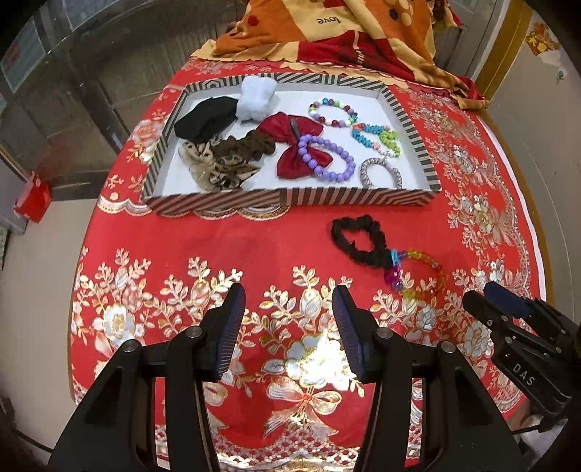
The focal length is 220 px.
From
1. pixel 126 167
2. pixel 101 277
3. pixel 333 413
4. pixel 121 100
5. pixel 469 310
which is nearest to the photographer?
pixel 469 310

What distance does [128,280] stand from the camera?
0.197 m

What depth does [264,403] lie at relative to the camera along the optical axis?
0.526 feet

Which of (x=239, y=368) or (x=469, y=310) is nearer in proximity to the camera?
(x=469, y=310)

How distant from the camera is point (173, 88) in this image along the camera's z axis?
0.316 metres

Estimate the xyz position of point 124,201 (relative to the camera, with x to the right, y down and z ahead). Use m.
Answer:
(-0.212, -0.046, 0.231)

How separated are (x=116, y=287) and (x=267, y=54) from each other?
496 mm

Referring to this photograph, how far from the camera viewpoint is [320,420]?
153 millimetres

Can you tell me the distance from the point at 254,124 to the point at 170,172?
129mm

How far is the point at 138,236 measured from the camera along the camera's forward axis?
0.215 metres

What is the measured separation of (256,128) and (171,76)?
2.437ft

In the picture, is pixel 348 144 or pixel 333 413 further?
pixel 348 144

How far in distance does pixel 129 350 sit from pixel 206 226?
0.171m

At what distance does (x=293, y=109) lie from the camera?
0.955 feet

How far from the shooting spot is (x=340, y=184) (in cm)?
24.2

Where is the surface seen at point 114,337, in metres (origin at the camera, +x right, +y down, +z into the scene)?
(-0.188, 0.109, 0.172)

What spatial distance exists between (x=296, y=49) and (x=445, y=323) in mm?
536

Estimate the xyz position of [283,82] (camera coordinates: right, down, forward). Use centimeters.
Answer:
(-0.7, -24.6, 29.5)

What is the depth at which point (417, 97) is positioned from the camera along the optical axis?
34.6 centimetres

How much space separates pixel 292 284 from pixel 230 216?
0.094 metres

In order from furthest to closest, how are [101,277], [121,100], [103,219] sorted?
[121,100]
[103,219]
[101,277]

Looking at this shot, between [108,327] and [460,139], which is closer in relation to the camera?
[108,327]

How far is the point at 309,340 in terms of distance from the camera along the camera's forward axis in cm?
18.4
